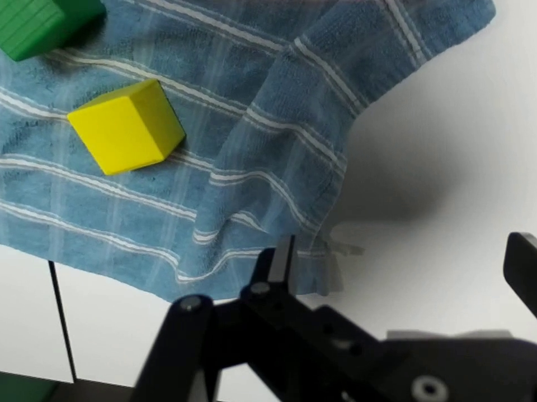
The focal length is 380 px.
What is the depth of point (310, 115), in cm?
26.7
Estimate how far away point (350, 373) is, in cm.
7.6
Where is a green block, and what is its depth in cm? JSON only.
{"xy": [29, 25], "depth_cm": 23.1}
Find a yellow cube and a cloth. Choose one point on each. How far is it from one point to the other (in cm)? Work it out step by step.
Yellow cube: at (126, 124), depth ≈ 26.4 cm
Cloth: at (271, 68), depth ≈ 26.0 cm
Offset in the image plane ≈ 10.7 cm
Depth offset = 26.4 − 26.0 = 0.4 cm
Distance = √(offset in the image plane² + depth offset²) = √(10.7² + 0.4²) = 10.7 cm
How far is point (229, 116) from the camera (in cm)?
31.0
